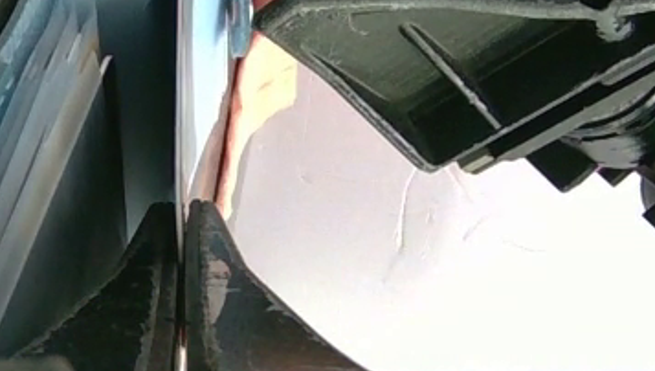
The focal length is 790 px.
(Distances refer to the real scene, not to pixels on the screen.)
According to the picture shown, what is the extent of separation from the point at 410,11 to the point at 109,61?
0.320 feet

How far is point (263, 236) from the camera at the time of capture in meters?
0.680

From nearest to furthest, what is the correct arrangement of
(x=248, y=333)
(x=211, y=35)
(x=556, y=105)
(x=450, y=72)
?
(x=248, y=333) < (x=211, y=35) < (x=450, y=72) < (x=556, y=105)

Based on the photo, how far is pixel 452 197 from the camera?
26.49 inches

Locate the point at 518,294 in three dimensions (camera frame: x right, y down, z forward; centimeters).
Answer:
(15.1, 8.7, 69.3)

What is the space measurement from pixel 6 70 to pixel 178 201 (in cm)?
5.0

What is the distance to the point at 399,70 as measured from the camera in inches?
8.51

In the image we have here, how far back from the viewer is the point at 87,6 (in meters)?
0.106

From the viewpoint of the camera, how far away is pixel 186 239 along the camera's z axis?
0.124 m

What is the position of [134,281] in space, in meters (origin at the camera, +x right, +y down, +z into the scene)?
(-0.025, 0.013, 0.102)

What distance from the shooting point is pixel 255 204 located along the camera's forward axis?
67.2 centimetres

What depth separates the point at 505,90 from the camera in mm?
228

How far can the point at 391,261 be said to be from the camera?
2.256 feet

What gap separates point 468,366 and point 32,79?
0.655 meters

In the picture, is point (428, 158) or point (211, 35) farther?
point (428, 158)

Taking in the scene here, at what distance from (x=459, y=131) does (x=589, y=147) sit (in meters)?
0.100

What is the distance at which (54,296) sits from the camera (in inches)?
4.13

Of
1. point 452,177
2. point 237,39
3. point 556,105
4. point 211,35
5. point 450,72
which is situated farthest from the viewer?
point 452,177

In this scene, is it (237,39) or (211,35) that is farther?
(237,39)

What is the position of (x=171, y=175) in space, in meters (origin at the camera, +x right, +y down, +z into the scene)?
(-0.028, -0.002, 0.138)

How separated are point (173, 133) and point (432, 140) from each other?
0.383 ft

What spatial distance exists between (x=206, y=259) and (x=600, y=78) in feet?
0.484

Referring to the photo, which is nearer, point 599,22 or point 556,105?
point 599,22
